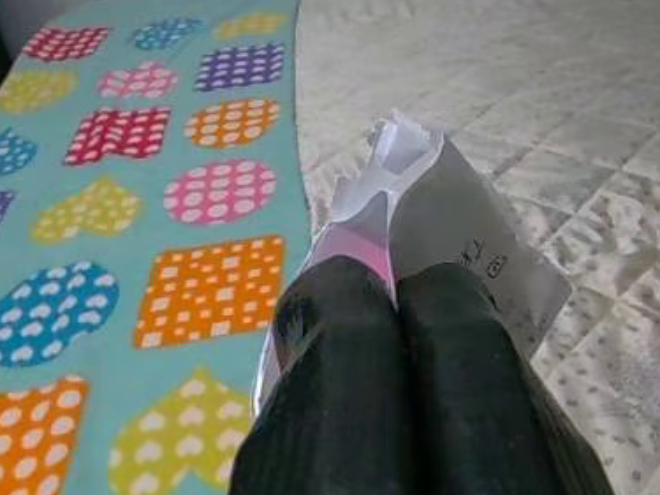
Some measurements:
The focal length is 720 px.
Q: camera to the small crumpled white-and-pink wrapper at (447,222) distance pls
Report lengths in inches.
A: Somewhere near 4.5 inches.
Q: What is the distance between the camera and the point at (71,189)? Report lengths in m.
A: The point at (71,189) sits about 0.829 meters away.
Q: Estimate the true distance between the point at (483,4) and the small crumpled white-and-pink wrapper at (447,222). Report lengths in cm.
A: The distance is about 111.4 centimeters.
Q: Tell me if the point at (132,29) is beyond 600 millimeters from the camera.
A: Yes.
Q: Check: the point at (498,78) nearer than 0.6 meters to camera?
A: No.
